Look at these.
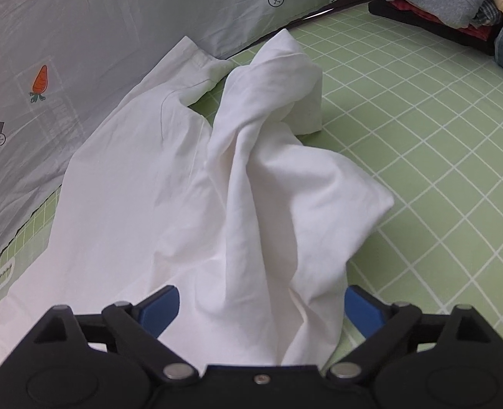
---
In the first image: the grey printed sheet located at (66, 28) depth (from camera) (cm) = 32.5
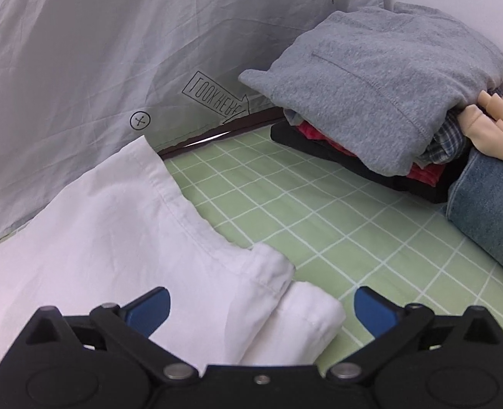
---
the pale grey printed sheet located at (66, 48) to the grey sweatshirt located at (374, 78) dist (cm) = 36.2
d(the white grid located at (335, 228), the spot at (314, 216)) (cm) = 2.8
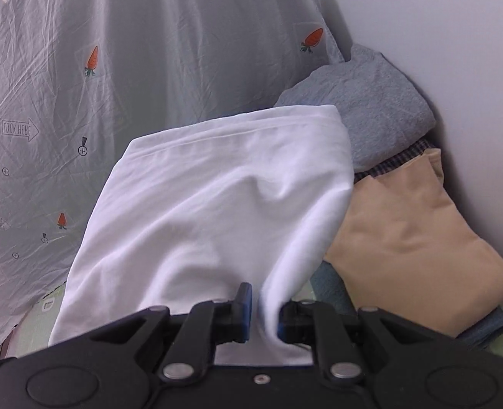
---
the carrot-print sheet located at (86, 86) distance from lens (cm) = 50.0
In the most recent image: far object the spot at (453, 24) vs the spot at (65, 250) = spot at (65, 250)
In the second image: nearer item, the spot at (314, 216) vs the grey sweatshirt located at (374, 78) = grey sweatshirt located at (374, 78)
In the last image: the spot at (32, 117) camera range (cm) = 51.6
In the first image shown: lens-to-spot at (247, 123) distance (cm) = 18.7
